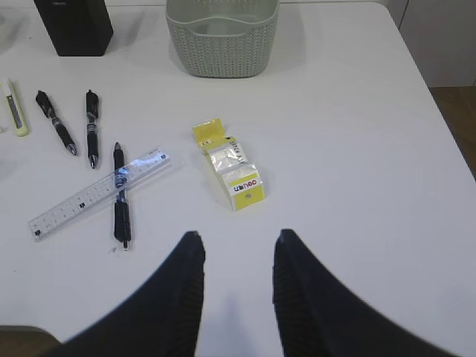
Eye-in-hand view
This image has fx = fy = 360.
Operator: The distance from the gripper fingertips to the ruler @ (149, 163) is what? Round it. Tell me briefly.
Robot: 0.32m away.
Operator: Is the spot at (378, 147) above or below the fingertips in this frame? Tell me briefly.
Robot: The spot at (378, 147) appears above the fingertips in the frame.
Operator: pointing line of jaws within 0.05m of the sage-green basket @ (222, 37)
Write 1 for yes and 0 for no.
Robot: 1
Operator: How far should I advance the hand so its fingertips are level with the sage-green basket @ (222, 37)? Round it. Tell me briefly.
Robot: Roughly 0.40m.
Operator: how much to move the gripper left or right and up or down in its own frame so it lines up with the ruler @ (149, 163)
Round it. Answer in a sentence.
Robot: It's 0.09m left and 0.10m down.
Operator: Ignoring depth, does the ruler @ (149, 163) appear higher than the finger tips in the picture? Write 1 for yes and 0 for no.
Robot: 1.
